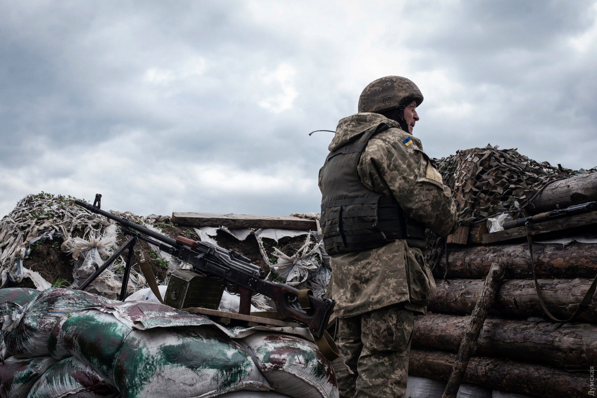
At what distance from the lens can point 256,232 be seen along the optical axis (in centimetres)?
607

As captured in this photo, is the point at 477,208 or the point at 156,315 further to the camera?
the point at 477,208

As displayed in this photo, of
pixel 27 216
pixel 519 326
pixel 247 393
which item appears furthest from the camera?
pixel 27 216

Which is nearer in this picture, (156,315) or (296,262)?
(156,315)

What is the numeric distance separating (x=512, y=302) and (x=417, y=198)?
1.72 m

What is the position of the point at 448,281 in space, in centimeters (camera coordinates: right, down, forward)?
(156, 86, 490)

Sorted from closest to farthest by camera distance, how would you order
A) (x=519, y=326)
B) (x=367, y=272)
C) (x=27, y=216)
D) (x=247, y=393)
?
1. (x=247, y=393)
2. (x=367, y=272)
3. (x=519, y=326)
4. (x=27, y=216)

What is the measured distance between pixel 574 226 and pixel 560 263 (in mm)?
327

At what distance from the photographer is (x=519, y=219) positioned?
4.10 metres

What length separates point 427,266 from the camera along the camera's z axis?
3314mm

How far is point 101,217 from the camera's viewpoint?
5.25m

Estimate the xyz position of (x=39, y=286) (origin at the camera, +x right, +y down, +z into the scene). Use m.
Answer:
(-2.52, 0.85, 4.59)

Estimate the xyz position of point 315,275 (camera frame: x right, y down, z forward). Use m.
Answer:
(0.20, 0.91, 5.61)

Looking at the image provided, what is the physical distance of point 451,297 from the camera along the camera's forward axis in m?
4.71

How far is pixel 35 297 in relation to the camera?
10.1 ft

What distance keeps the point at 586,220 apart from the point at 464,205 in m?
1.27

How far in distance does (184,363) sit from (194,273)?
1.00 m

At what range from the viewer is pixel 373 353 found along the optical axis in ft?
10.1

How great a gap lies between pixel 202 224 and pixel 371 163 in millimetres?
3365

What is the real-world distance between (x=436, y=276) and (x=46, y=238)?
4.11m

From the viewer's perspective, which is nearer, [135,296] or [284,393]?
[284,393]

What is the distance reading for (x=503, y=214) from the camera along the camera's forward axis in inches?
176

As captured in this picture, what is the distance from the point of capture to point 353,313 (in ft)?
10.5
